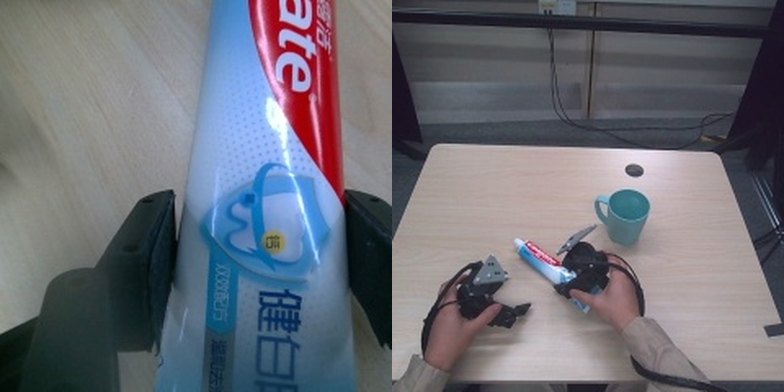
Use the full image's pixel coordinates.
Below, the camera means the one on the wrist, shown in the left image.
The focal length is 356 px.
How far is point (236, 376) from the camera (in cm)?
7.3
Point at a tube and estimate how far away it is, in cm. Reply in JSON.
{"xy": [263, 164], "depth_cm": 8.1}
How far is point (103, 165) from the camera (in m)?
0.125
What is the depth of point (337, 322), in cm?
7.6
